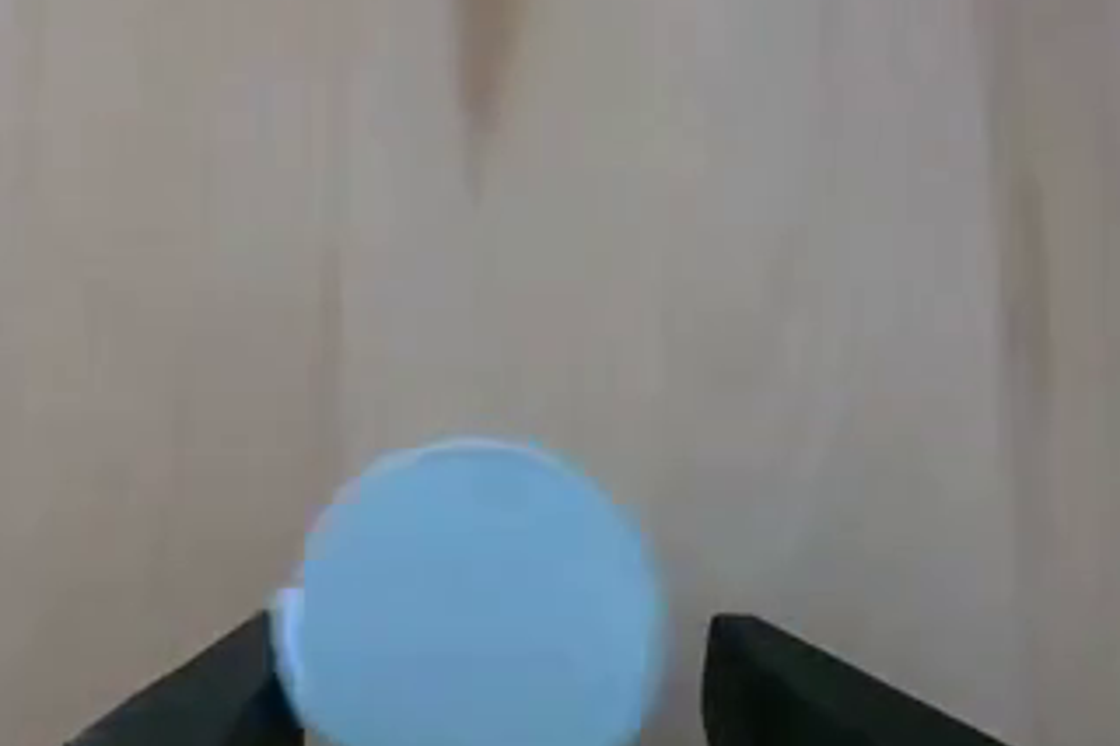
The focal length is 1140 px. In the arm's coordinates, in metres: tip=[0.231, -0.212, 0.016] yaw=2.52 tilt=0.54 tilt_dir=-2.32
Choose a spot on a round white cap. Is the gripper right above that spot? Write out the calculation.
Round white cap: pixel (470, 621)
Spot straight below the gripper: (529, 670)
Gap right in the image ≈ -0.010 m
Gap up in the image ≈ 0.003 m
Image right, in the arm's axes = (cos(yaw), sin(yaw)) = (cos(2.52), sin(2.52)) = (-0.813, 0.582)
Image up, in the arm's axes = (-sin(yaw), cos(yaw)) = (-0.582, -0.813)
Move = gap right · image right + gap up · image up = -0.010 · (-0.813, 0.582) + 0.003 · (-0.582, -0.813) = (0.006, -0.008) m
Target = tip + move = (0.231, -0.212) + (0.006, -0.008) = (0.237, -0.220) m
Distance to move = √(0.006² + (-0.008)²) = 0.010 m
Lined up (within 0.02 m)? 0.010 < 0.02, so yes
